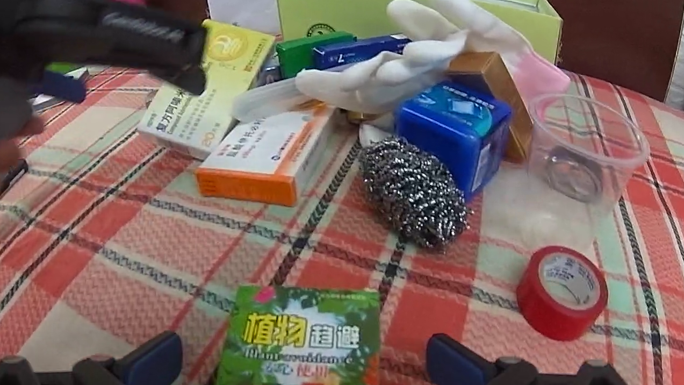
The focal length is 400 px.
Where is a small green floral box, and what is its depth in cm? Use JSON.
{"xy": [300, 357], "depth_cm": 14.1}
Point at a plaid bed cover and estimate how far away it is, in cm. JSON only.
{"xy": [106, 250], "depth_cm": 22.2}
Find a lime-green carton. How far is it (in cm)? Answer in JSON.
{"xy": [329, 0], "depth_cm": 33.6}
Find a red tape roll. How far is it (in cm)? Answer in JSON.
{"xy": [556, 311], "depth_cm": 14.9}
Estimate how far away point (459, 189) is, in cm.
21.2
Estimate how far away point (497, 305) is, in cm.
17.5
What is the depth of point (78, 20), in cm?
12.1
